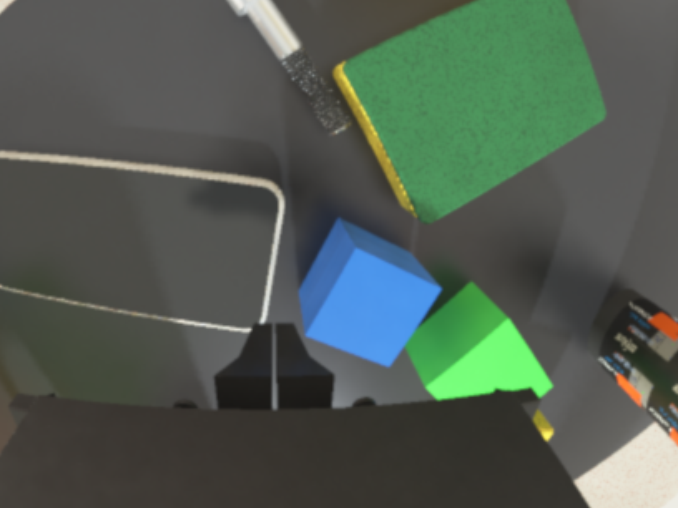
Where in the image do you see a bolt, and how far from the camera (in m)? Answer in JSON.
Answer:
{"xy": [286, 47], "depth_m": 0.147}

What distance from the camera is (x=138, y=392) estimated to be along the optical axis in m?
0.210

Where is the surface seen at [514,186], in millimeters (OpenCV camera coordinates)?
(93, -35, 201)

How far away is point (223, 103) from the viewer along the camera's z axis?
6.47 inches

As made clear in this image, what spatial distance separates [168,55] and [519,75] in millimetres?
151

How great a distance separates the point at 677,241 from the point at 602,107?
16.5 cm

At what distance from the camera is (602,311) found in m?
0.242

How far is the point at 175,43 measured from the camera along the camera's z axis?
151 mm

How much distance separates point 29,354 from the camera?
0.625 ft

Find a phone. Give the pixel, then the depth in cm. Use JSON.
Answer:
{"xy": [132, 236], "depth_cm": 17.0}

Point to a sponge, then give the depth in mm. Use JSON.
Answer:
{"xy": [474, 95], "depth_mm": 151}

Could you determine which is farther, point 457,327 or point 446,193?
point 457,327

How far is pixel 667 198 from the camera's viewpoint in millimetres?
224

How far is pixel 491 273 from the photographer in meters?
0.217

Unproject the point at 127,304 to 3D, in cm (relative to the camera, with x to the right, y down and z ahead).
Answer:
(-10.4, 2.6, 18.1)

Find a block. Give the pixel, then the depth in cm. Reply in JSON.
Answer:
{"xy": [364, 294], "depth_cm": 16.1}

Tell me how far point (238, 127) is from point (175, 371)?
136mm

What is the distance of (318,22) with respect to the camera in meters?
0.158

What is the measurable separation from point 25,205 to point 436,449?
0.199 metres
